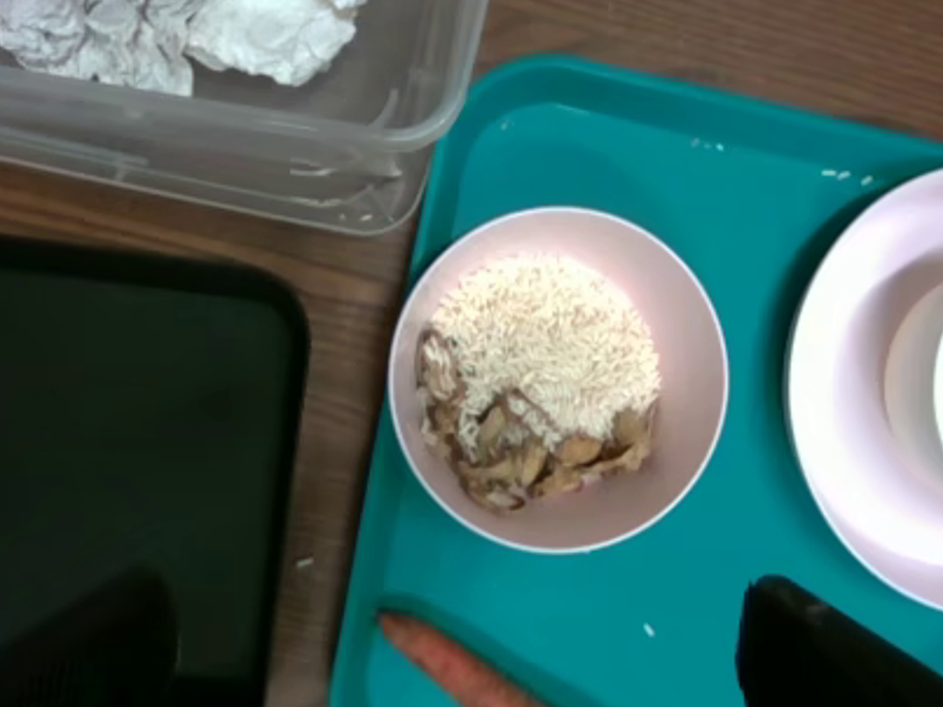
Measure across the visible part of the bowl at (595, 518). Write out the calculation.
True span ≈ 12.1 cm
Edges: (558, 209), (558, 553)
Span in pixels = 553 − 209 = 344 px
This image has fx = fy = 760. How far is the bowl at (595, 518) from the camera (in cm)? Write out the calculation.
Depth = focal length × true span ÷ span in pixels = 760 × 12.1 ÷ 344 = 26.7 cm
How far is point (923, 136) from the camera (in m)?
0.335
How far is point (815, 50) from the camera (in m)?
0.331
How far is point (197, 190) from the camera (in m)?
0.295
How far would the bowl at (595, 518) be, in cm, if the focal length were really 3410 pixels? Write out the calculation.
Depth = focal length × true span ÷ span in pixels = 3410 × 12.1 ÷ 344 = 119.9 cm
